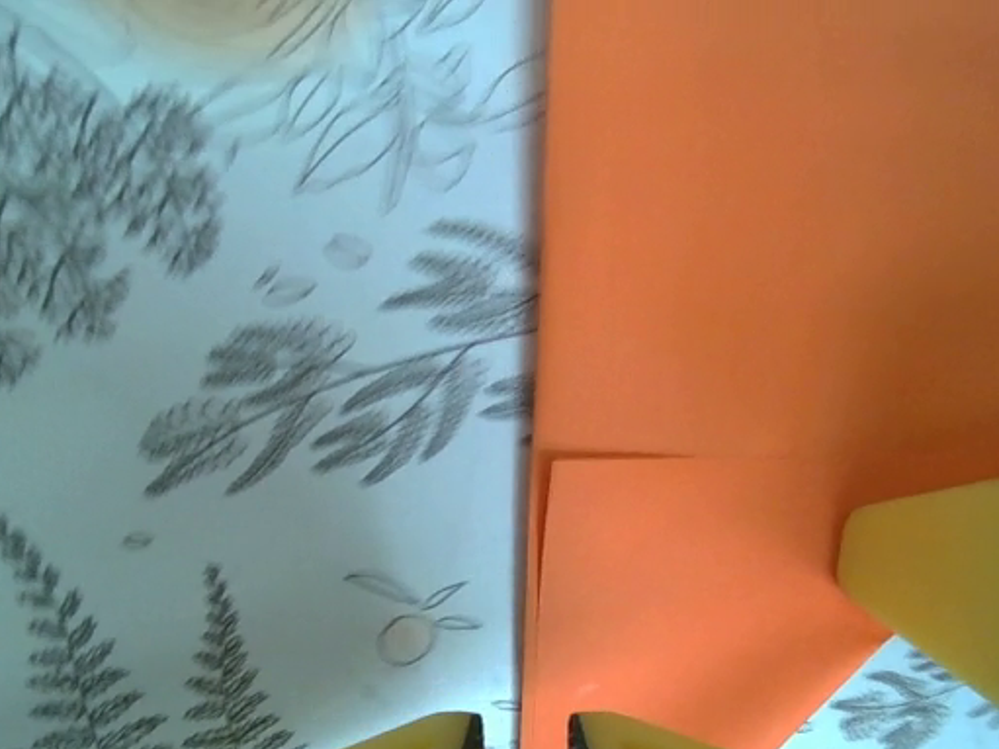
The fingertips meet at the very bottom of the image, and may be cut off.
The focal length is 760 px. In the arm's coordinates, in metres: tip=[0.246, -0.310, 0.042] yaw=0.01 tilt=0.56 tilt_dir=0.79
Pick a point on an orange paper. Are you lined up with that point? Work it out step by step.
Orange paper: at (800, 290)
Going straight down, the gripper lands at: (451, 674)
Error right in the picture ≈ 0.065 m
Error up in the picture ≈ 0.061 m
Picture right, in the arm's axes = (cos(yaw), sin(yaw)) = (cos(0.01), sin(0.01)) = (1.000, 0.010)
Picture up, in the arm's axes = (-sin(yaw), cos(yaw)) = (-0.010, 1.000)
Move = error right × picture right + error up × picture up = 0.065 × (1.000, 0.010) + 0.061 × (-0.010, 1.000) = (0.064, 0.062) m
Target = tip + move = (0.246, -0.310) + (0.064, 0.062) = (0.310, -0.248) m
Distance to move = √(0.064² + 0.062²) = 0.089 m
Lined up (within 0.02 m)? 0.089 ≥ 0.02, so no
